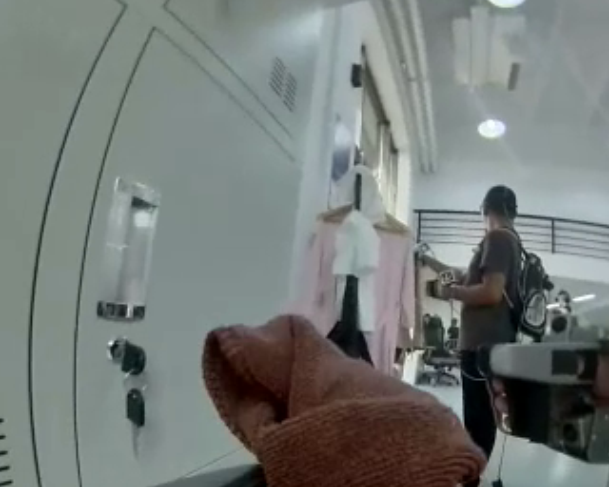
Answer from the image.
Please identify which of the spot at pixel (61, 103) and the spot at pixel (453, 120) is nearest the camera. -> Of the two, the spot at pixel (61, 103) and the spot at pixel (453, 120), the one nearest the camera is the spot at pixel (61, 103).
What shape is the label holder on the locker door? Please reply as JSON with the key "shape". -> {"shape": "rectangular"}
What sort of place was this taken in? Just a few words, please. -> Indoors, a bright room with lockers
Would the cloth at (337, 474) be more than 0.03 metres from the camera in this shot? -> yes
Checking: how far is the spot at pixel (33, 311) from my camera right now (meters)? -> Along the camera's viewing axis, the spot at pixel (33, 311) is 0.132 metres out.
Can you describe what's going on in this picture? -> A reddish-brown knitted item is in the foreground beside a pale locker door with a key hanging from its lock. Behind it, pink and white clothes hang on a stand, and a person wearing a cap and a backpack stands facing away. The room is bright, with ceiling lights and a dark railing in the background.
